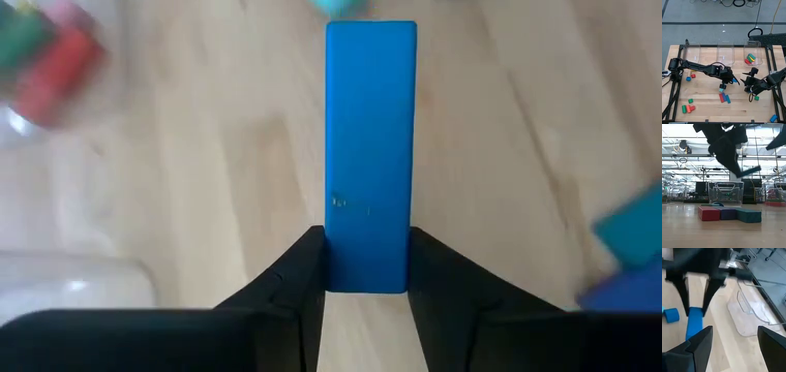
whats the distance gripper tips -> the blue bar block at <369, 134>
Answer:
3.9 cm
